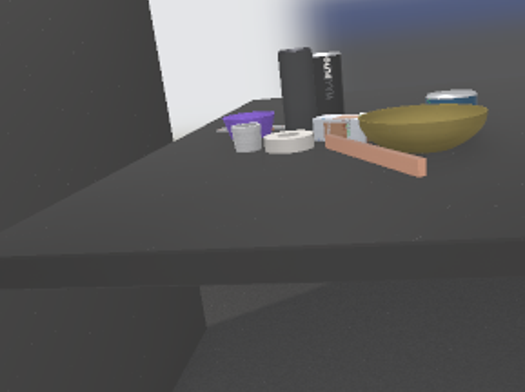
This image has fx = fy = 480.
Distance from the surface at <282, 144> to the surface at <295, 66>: 14.8 cm
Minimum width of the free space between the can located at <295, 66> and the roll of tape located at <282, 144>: 4.1 cm
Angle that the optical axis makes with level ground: 16°
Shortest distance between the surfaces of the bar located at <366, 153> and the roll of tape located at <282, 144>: 2.0 cm
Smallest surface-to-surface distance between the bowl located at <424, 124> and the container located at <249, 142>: 14.8 cm
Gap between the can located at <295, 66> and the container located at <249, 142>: 6.9 cm
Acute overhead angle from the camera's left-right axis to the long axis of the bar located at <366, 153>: 71°
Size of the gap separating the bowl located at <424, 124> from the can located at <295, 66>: 12.4 cm
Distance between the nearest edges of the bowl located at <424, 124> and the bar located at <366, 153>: 1.1 cm
